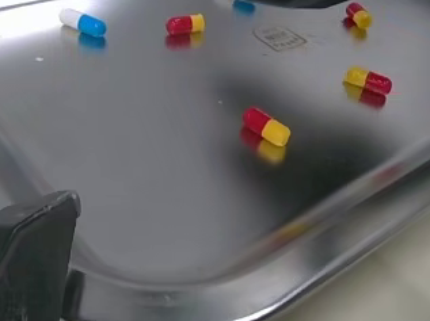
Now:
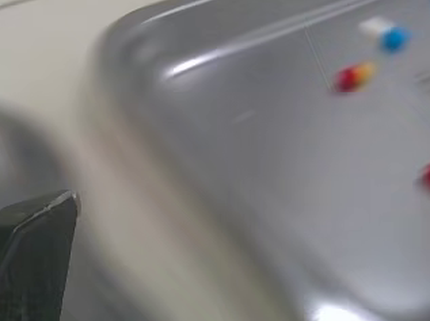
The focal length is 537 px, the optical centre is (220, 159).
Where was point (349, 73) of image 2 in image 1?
[179, 23]
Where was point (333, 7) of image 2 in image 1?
out of view
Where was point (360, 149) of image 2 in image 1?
[170, 96]
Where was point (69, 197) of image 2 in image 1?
on the gripper
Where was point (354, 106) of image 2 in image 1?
[178, 55]
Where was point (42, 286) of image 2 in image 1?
on the gripper
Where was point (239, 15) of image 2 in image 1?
out of view
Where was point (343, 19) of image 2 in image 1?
out of view
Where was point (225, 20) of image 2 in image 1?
out of view
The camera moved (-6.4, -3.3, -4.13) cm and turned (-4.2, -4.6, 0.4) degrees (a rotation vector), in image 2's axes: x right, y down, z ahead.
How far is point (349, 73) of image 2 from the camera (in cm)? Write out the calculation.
Match in image 1: (179, 23)
Lens distortion: small
Corrected for the turn = (179, 23) rotated by (4.2, 4.6, -0.4) degrees = (221, -19)
Shift in x = 221 − 349 = -128 px
Pixels from centre = 221 − 220 = 1 px
Depth = (focal length × move right − pixels from centre × move ahead) ÷ shift = (537 × (-6.4) − 1 × (-4.13)) ÷ (-128) = (-3436.8 − (-4.13)) ÷ (-128) = -3432.67 ÷ (-128) = 26.8 cm
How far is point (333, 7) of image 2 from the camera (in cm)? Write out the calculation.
Match in image 1: out of view, so can't triangulate
Estimated depth ≈ 31.7 cm
